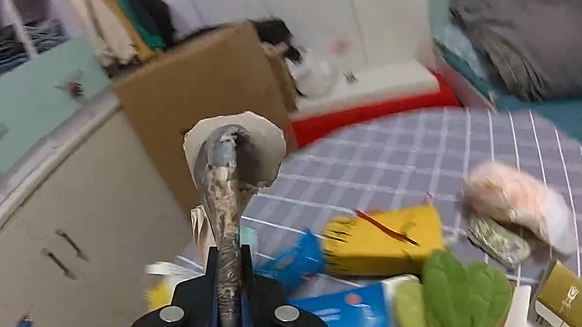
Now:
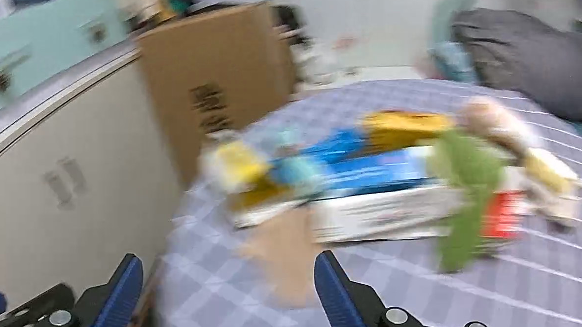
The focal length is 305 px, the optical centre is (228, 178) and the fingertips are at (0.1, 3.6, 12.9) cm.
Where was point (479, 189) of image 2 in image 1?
out of view
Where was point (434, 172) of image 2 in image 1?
[403, 325]
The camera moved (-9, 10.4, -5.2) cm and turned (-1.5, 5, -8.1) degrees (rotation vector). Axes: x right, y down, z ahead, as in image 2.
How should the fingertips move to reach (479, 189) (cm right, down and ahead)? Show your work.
Same point in image 1: out of view, so can't triangulate
Depth by eye ≈ 16.7 cm
Right of the camera ≈ 18.4 cm
Down from the camera ≈ 0.8 cm
Offset = (right, down, depth) - fingertips = (18.4, 0.8, 16.7) - (0.1, 3.6, 12.9) = (18.3, -2.8, 3.8) cm
Would the fingertips close on that exact spot? no
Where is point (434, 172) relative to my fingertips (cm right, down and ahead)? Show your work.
Same point in image 1: (403, 325)
Lens distortion: too large to triangulate
Depth by eye ≈ 20.7 cm
Right of the camera ≈ 16.7 cm
Down from the camera ≈ -0.5 cm
Offset = (right, down, depth) - fingertips = (16.7, -0.5, 20.7) - (0.1, 3.6, 12.9) = (16.6, -4.1, 7.8) cm
Would the fingertips close on that exact spot? no
